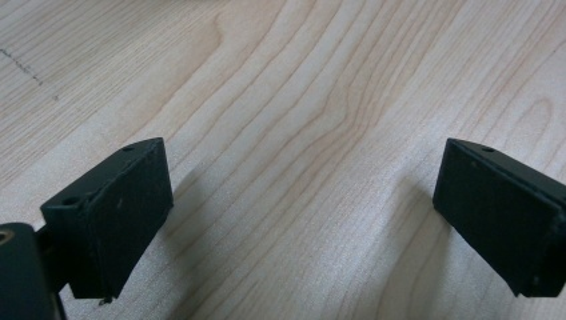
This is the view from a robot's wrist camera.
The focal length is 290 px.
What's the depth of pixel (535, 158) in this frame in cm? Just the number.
10.6
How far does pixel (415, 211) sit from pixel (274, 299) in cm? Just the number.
5.5
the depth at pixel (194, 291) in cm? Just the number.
8.8
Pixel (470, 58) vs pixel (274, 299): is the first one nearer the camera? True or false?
false
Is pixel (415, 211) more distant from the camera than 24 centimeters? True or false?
false
